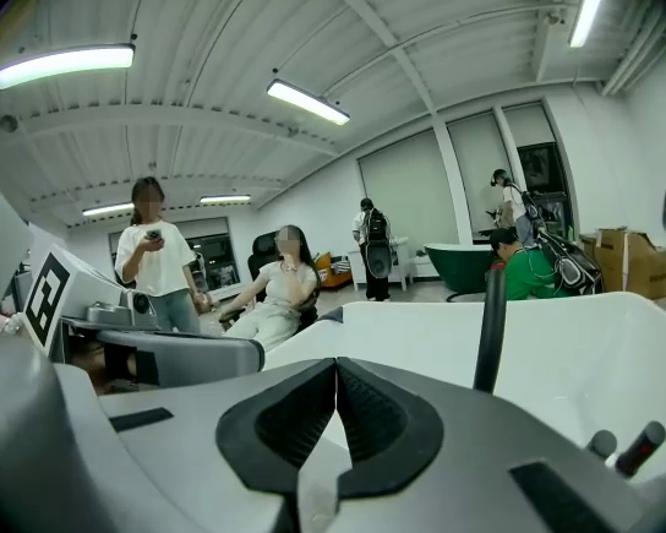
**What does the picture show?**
A wide-angle view past a gripper's dark jaws shows a white tub and several people in a bright room with a ribbed white ceiling, some of them wearing backpack-like gear.

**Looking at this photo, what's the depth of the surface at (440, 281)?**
The picture puts the surface at (440, 281) at a depth of 2.94 m.

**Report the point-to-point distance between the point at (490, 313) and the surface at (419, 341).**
The Euclidean distance from the point at (490, 313) to the surface at (419, 341) measures 0.75 m.

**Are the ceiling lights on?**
Yes, the ceiling lights are lit.

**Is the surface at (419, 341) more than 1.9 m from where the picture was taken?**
no

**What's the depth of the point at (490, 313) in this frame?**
From where the picture was taken, the point at (490, 313) is about 0.16 m away.

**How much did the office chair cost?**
The photo can't show that.

